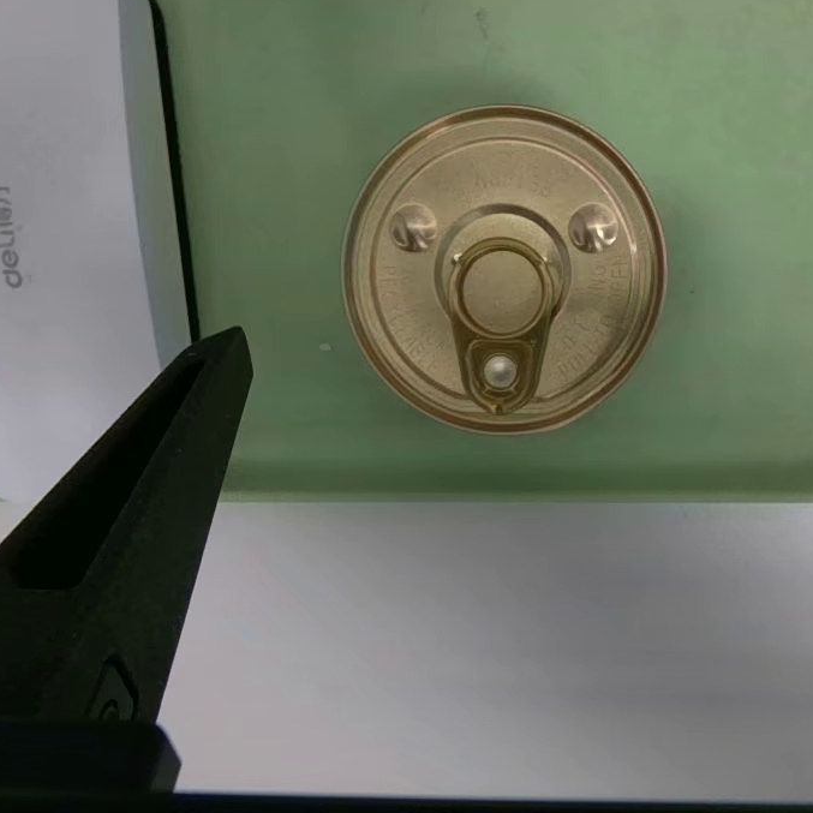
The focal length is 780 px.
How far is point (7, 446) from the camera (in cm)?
19.0
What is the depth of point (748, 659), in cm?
20.7
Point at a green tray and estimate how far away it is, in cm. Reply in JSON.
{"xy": [779, 70], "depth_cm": 17.7}
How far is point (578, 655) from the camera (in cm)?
21.3
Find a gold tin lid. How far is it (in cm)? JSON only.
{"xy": [502, 240], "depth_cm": 15.8}
